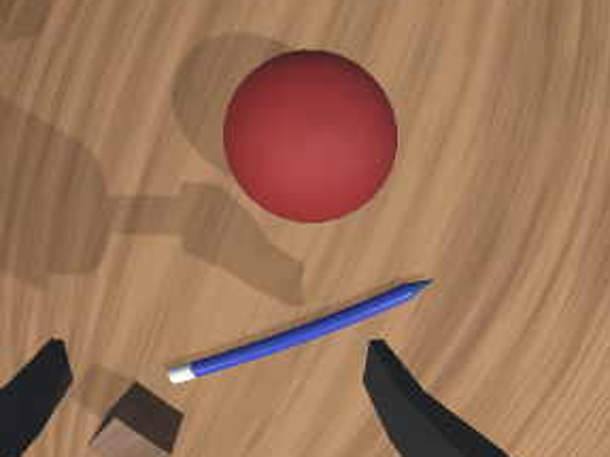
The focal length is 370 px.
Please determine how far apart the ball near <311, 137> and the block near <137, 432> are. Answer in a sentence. As the crow flies, the ball near <311, 137> to the block near <137, 432> is 6 inches.
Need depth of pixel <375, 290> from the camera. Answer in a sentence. In camera coordinates, pixel <375, 290> has a depth of 6 inches.
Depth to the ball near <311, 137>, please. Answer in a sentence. The image puts the ball near <311, 137> at a depth of 4 inches.
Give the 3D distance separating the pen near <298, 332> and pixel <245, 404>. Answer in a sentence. The real-world distance between the pen near <298, 332> and pixel <245, 404> is approximately 2 inches.
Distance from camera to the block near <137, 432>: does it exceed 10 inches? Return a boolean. False
